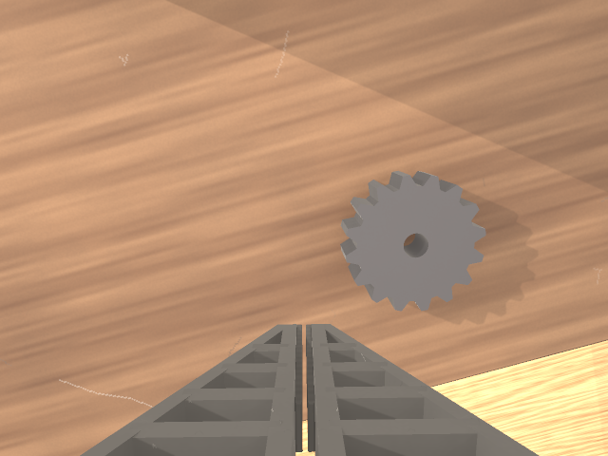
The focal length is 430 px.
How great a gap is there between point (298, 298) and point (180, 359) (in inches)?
2.13

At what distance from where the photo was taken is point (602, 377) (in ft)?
3.578

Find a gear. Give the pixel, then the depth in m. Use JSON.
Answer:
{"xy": [426, 253], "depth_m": 0.152}

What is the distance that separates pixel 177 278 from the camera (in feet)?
0.548

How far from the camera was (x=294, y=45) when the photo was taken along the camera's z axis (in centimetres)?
15.0

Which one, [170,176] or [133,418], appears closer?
[170,176]

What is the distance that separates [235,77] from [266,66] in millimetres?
12

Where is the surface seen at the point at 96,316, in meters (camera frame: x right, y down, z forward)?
(-0.081, 0.035, 0.169)

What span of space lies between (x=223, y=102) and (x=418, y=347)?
0.123 metres

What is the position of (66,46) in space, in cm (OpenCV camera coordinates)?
(-8.1, -6.2, 14.7)

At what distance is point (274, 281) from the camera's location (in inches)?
6.65

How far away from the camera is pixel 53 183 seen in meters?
0.157

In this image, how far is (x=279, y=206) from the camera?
0.533 ft

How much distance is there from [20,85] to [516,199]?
0.603 feet

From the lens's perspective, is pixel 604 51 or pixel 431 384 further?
pixel 431 384

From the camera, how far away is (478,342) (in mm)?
179

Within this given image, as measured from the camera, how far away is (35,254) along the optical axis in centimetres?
16.2
